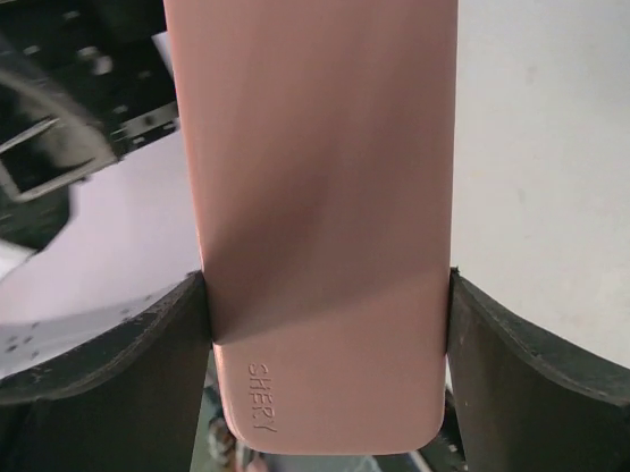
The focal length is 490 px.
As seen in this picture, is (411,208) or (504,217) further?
(504,217)

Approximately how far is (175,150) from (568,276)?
64.5cm

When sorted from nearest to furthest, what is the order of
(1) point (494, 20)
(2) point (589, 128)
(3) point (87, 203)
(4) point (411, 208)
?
(4) point (411, 208) < (2) point (589, 128) < (1) point (494, 20) < (3) point (87, 203)

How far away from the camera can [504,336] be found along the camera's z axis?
91mm

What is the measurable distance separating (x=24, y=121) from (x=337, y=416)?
0.588ft

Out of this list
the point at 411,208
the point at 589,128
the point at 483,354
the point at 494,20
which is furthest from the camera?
the point at 494,20

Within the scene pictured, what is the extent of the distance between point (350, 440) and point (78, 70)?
222 millimetres

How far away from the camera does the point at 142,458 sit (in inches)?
3.27

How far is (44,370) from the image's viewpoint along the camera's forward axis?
0.080m

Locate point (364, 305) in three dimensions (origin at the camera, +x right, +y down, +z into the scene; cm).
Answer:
(1.3, 1.8, 13.0)

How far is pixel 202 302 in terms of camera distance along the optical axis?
0.403ft

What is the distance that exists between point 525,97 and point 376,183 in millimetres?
204

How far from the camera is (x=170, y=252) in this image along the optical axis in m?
0.861

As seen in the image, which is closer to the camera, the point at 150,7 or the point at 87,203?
the point at 150,7

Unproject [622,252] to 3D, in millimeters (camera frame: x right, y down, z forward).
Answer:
(152, 8, 234)

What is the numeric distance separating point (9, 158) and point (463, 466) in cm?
35.7

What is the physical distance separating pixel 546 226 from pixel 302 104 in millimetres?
211

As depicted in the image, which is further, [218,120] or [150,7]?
[150,7]

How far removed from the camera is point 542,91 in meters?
0.266

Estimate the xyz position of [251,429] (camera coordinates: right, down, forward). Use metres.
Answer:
(-0.018, 0.056, 0.145)

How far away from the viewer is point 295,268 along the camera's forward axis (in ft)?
0.421

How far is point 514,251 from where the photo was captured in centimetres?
29.9

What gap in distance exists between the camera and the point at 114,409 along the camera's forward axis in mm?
73
